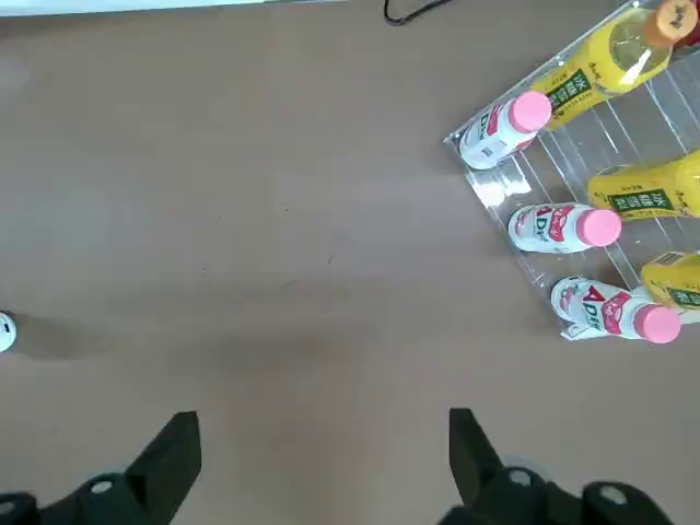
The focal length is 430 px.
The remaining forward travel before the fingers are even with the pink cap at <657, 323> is 10.7 inches.
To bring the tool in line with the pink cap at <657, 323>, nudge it right.
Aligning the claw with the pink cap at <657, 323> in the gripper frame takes 12.6 inches to the right and 1.5 inches down.
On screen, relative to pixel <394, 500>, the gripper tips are higher.
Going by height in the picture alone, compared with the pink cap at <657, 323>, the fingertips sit lower.
